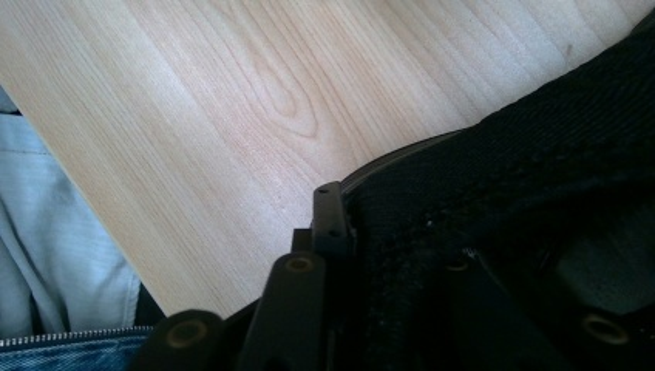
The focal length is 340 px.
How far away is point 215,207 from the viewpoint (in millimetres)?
162

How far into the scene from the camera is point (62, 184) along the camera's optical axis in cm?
23.0

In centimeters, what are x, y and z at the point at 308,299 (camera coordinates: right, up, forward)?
(-0.3, -2.1, 6.2)

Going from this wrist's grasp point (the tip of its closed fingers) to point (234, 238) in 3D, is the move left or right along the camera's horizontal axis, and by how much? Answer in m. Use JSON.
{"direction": "left", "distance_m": 0.054}

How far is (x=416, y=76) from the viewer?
143 mm

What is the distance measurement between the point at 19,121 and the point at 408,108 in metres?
0.248

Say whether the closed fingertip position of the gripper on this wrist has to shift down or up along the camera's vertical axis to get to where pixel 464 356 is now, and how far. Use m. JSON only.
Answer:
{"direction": "down", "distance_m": 0.018}

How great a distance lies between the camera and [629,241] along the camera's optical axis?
11.9 cm

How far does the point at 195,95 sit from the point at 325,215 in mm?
107

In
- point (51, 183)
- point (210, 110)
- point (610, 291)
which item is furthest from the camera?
point (51, 183)

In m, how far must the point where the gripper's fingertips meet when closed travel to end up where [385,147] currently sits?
0.045

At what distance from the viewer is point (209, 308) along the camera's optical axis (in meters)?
0.167

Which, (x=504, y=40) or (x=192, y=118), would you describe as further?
(x=192, y=118)

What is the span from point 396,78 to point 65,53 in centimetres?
16.6

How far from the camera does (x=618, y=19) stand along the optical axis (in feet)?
0.426

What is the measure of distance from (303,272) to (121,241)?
0.145 meters

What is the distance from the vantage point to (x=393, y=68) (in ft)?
0.474

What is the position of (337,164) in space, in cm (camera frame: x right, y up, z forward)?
(0.5, 0.9, 15.1)

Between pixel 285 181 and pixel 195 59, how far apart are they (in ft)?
0.236

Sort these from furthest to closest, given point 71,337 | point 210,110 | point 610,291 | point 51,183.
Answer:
point 51,183 > point 71,337 > point 210,110 > point 610,291

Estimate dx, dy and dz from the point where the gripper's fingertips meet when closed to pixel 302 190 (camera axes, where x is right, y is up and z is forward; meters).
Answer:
(-0.020, 0.004, 0.043)

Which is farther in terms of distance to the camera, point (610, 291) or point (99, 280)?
point (99, 280)

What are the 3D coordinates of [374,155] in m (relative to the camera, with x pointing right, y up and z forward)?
(0.021, 0.013, 0.148)

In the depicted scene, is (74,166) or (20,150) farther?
(20,150)

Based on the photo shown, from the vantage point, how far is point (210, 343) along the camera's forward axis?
0.053 metres

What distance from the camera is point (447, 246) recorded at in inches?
2.63

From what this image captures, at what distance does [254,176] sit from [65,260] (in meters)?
0.174
